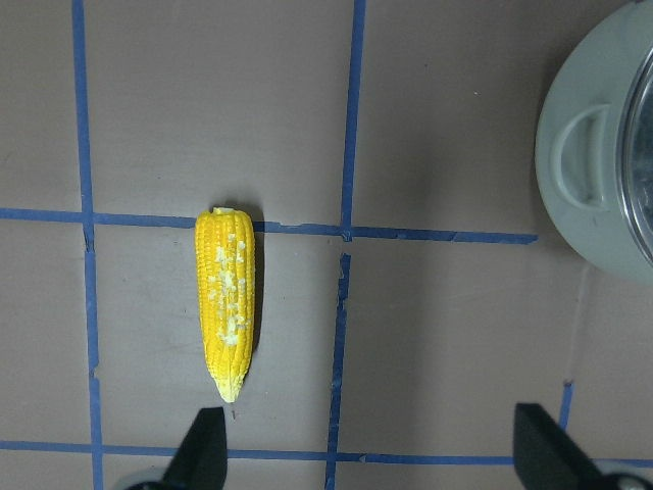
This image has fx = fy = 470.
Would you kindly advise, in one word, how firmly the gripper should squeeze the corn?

Gently

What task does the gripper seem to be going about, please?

Picking up the corn

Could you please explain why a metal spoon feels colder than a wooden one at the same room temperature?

Metal conducts heat away from your hand faster than wood does.

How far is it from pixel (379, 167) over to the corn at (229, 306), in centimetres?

18.3 centimetres.

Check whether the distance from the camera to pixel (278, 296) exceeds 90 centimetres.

No.

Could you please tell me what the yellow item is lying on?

The tiled surface

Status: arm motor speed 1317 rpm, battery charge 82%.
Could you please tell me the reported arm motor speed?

1317 rpm

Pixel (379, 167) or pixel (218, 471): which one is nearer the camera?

Pixel (218, 471).

